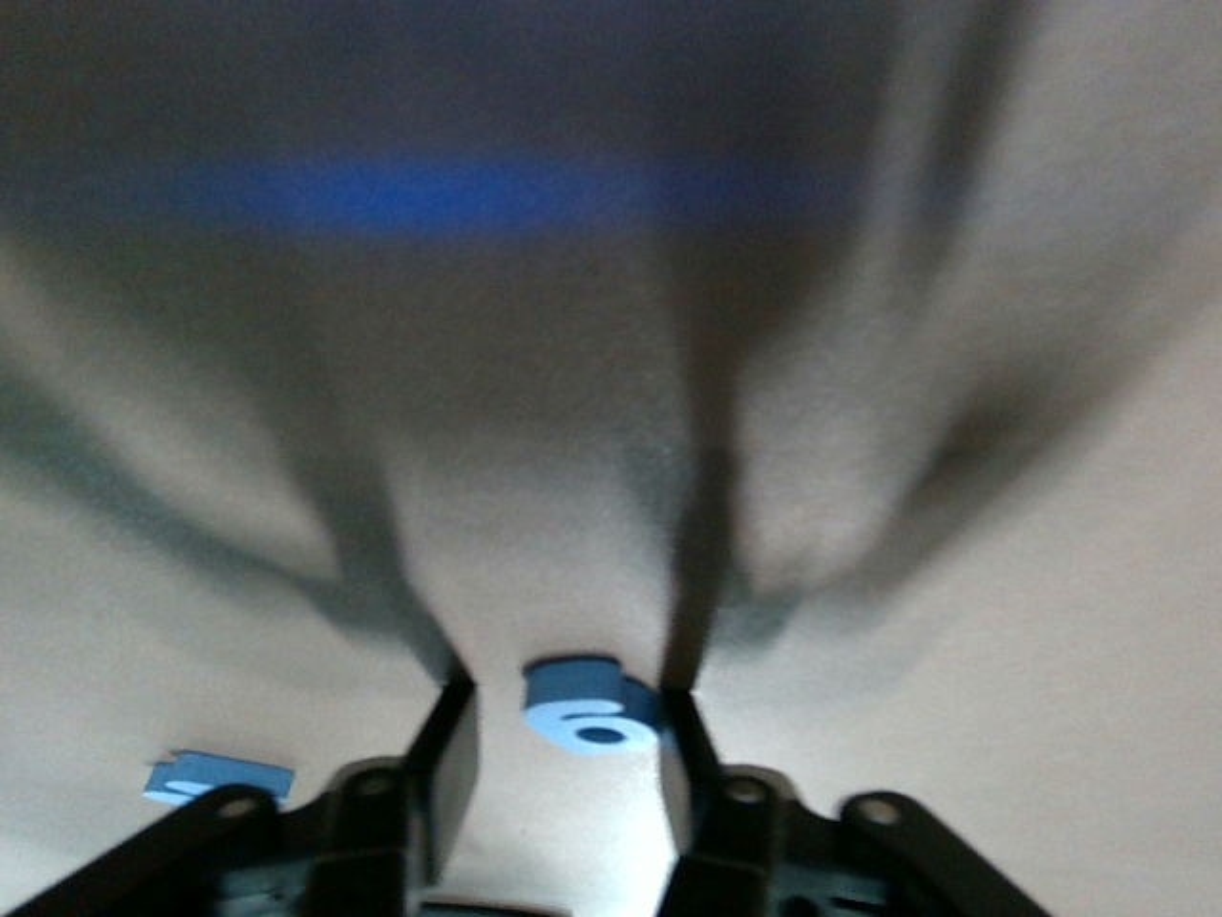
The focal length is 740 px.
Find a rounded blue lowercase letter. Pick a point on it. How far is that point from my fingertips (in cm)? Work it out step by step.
Where the fingertips would meet: pixel (570, 746), depth ≈ 16.4 cm
Rounded blue lowercase letter: pixel (592, 705), depth ≈ 13.9 cm
Ahead = object depth - fingertip depth = 13.9 - 16.4 = -2.5 cm
Right of the fingertips ≈ 0.6 cm
Down from the fingertips ≈ -1.7 cm
Distance = sqrt(ahead^2 + right^2 + down^2) = sqrt((-2.5)^2 + 0.6^2 + (-1.7)^2) = 3.1 cm
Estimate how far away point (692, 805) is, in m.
0.118
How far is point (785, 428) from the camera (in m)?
0.085
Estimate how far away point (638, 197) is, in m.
0.062
